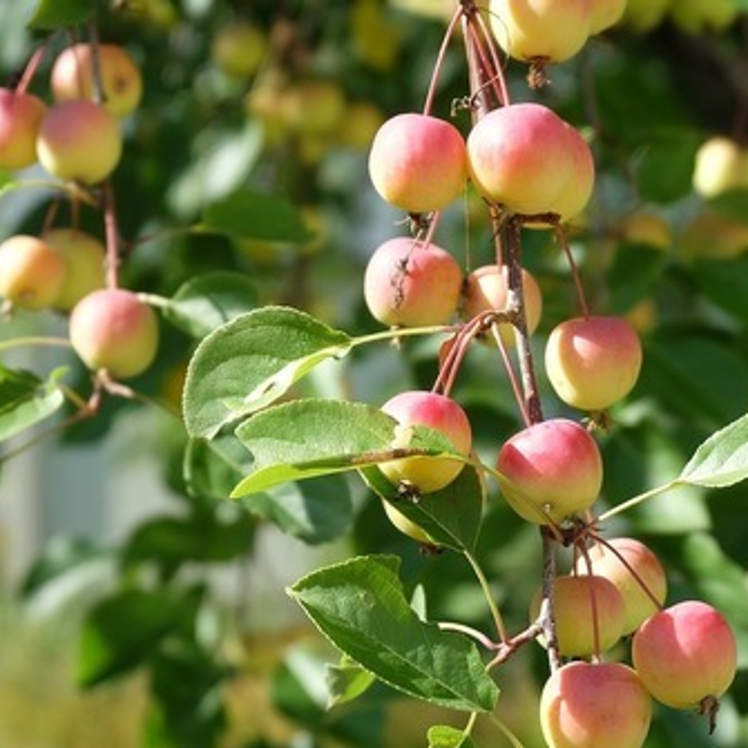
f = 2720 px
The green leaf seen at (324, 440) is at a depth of 684mm.
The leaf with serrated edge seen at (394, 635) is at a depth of 720mm.
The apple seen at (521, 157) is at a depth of 706mm.
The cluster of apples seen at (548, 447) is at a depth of 695mm.
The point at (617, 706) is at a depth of 688mm.
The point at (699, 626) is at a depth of 698mm.
